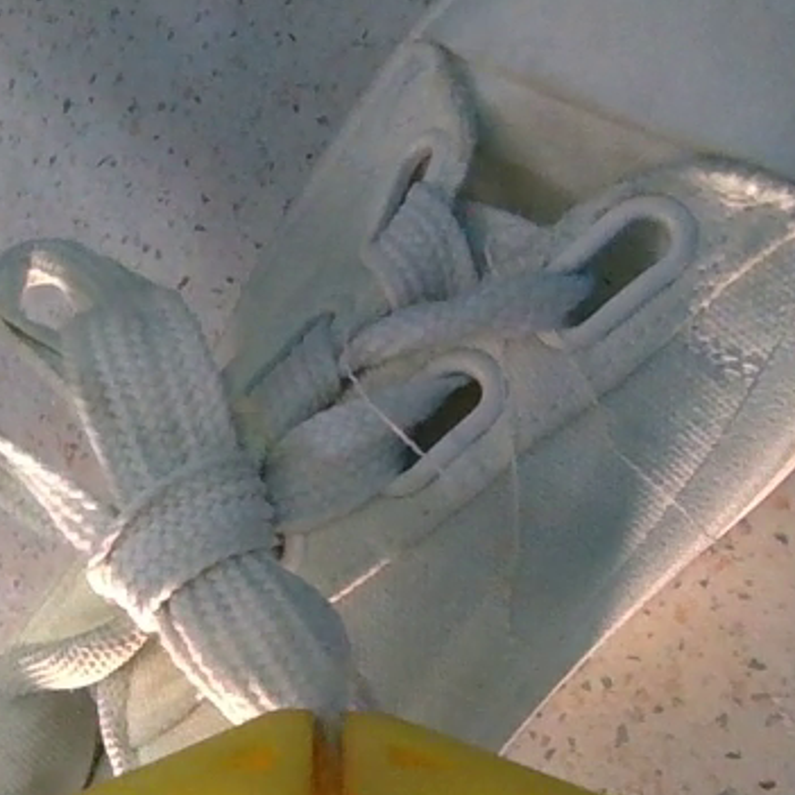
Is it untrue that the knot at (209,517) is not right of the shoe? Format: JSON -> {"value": "no"}
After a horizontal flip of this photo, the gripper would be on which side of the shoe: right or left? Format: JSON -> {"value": "right"}
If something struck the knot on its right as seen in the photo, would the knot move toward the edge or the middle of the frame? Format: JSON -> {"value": "the edge"}
